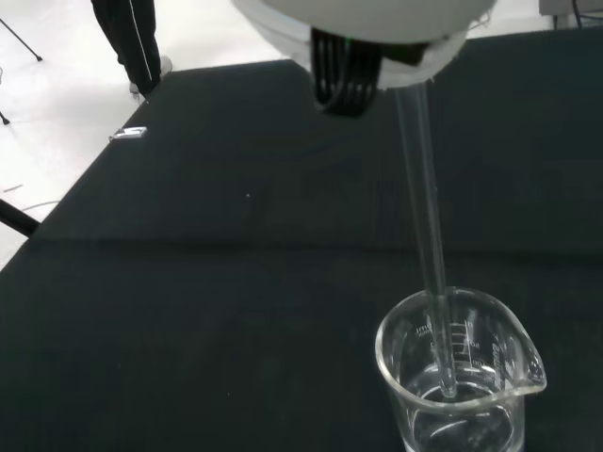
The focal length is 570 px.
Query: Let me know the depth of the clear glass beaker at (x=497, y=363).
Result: 0.304 m
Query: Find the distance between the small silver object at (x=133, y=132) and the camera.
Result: 0.708 m
